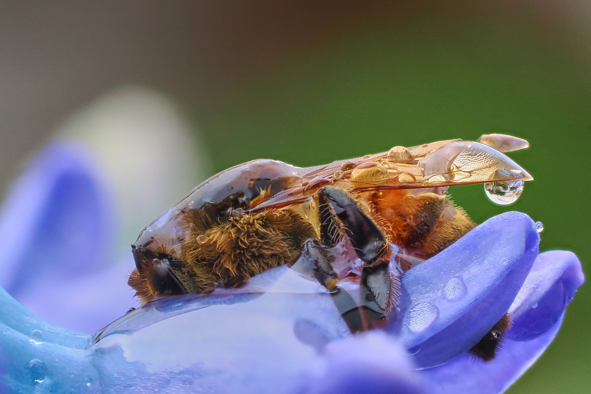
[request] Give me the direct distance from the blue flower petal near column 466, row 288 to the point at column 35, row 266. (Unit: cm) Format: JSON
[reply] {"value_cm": 1.9}
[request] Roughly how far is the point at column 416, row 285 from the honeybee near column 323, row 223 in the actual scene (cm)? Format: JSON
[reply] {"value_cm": 0.4}
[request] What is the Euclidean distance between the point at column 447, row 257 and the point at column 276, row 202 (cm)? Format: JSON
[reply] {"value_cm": 0.6}
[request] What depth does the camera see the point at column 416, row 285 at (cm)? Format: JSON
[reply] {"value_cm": 1.8}
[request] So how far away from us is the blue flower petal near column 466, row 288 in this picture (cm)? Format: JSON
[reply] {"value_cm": 1.7}
